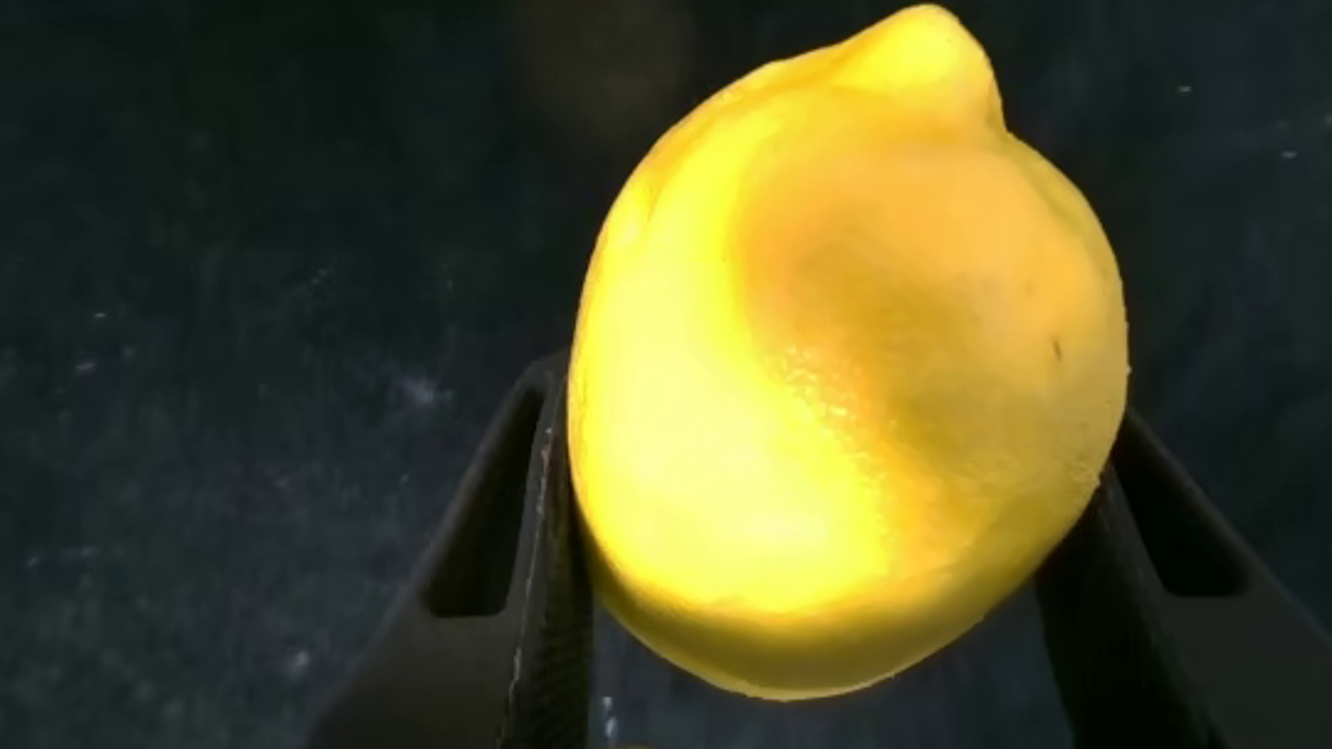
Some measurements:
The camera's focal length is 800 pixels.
Range to the yellow lemon at x=848, y=339?
(A) 2.9 cm
(B) 4.6 cm
(C) 7.3 cm
(D) 1.8 cm
-> C
Ignore everything else; how wide is the yellow lemon at x=848, y=339?
(A) 6.5 cm
(B) 2.3 cm
(C) 10.8 cm
(D) 3.9 cm
-> A
